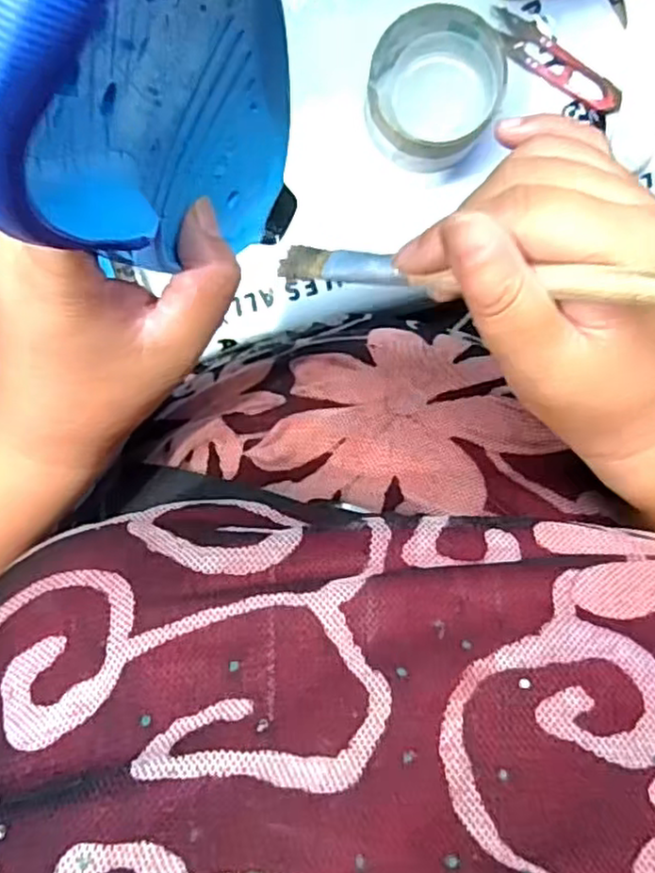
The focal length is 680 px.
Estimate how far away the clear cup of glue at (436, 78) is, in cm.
42.9
